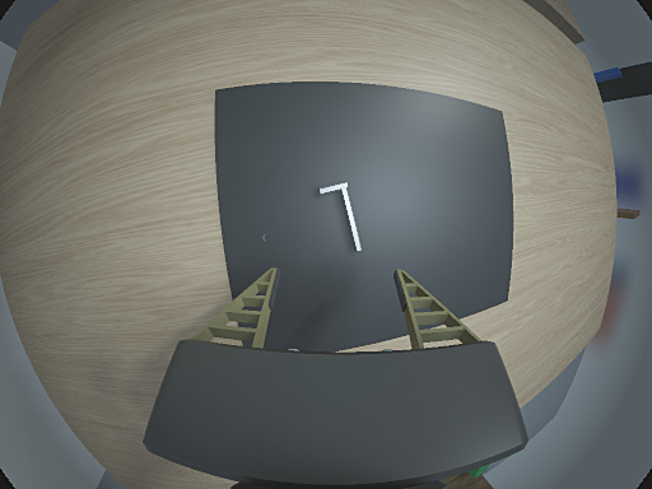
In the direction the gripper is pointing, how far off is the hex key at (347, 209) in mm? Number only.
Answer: 45
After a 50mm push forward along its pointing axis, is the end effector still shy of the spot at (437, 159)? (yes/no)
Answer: yes
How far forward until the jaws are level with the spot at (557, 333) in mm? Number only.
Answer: 36
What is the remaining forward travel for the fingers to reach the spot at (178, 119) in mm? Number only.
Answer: 61
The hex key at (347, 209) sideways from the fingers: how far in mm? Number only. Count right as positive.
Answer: 7
